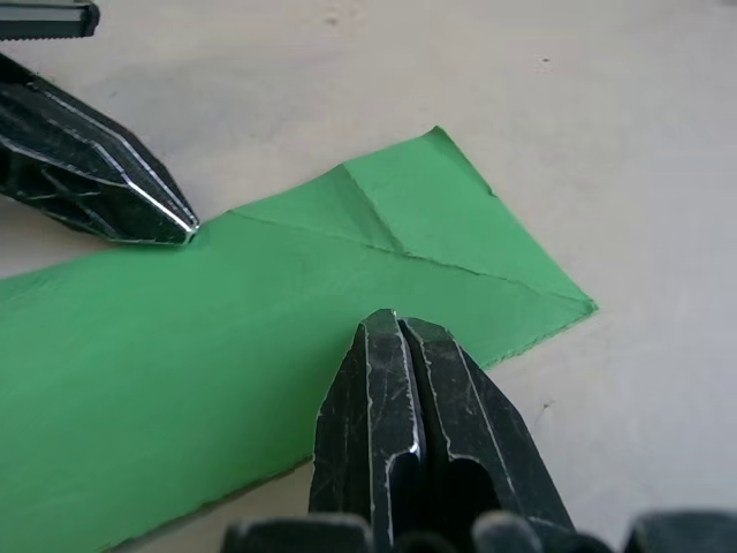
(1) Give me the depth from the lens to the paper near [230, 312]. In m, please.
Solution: 0.112 m.
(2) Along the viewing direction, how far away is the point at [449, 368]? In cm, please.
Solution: 7.2 cm.
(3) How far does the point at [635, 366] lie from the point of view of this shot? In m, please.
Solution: 0.104 m.
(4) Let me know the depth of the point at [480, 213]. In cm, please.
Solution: 13.0 cm.
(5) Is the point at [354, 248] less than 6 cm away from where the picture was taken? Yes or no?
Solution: No.
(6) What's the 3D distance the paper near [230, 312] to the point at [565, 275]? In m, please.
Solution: 0.087 m.
